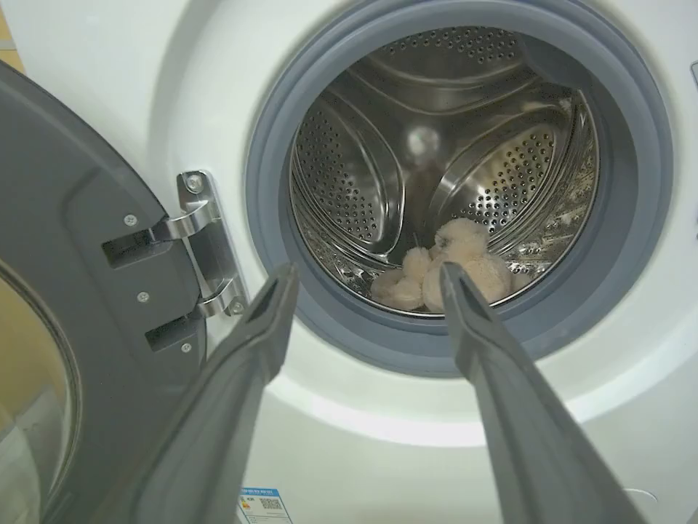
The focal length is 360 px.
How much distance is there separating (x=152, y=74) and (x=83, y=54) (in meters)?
0.050

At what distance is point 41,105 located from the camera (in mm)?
212

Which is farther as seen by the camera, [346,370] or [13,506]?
[346,370]

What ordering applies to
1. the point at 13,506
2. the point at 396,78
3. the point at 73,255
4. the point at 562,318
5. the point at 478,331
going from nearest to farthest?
the point at 478,331, the point at 13,506, the point at 73,255, the point at 562,318, the point at 396,78

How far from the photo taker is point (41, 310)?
0.776 ft

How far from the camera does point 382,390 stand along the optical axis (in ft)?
1.266

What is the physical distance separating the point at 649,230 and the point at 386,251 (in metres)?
0.400

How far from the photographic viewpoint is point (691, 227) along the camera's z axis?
0.841ft

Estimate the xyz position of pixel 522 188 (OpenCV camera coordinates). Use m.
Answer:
(0.301, -0.127, 0.594)

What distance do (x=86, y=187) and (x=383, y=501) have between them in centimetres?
46.7

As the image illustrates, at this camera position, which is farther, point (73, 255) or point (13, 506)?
point (73, 255)

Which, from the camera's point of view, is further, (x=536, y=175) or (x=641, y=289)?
(x=536, y=175)

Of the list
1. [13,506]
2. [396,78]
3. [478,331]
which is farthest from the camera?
[396,78]

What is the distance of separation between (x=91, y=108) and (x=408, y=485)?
49.1 cm

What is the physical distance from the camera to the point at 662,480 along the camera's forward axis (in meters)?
0.370

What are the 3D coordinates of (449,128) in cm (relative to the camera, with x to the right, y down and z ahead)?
(16.5, -22.0, 57.0)

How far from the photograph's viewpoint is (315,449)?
416mm

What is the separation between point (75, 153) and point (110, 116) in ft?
0.189

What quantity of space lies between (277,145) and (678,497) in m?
0.595

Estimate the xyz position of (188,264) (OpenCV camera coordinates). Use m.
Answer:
(-0.131, 0.002, 0.299)

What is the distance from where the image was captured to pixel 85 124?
0.237m

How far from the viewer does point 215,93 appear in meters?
0.265

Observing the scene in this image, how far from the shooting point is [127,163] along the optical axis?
0.851 feet
